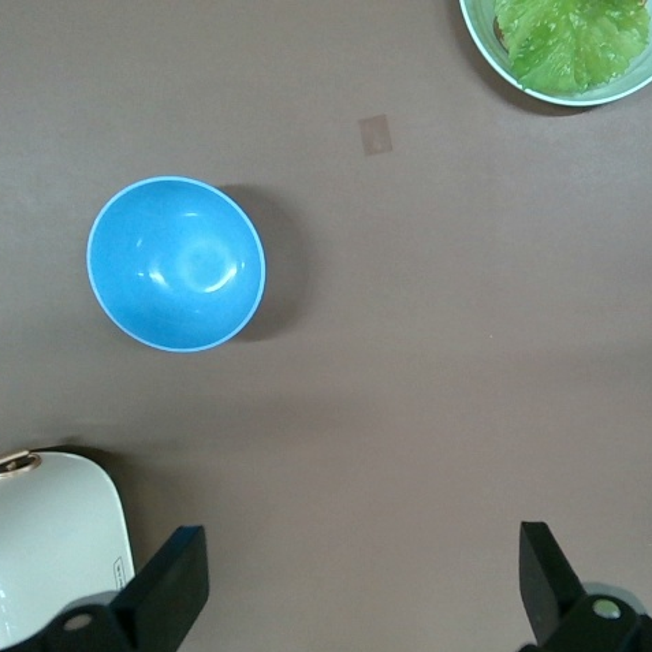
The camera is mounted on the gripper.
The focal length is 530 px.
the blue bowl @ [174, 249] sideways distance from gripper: 18 centimetres left.
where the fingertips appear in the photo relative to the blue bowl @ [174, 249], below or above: Below.
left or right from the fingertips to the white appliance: Left.
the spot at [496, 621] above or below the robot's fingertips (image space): Below.
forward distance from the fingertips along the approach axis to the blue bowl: 29 centimetres.
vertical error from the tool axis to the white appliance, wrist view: 11 centimetres down.
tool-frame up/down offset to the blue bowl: 11 centimetres up.
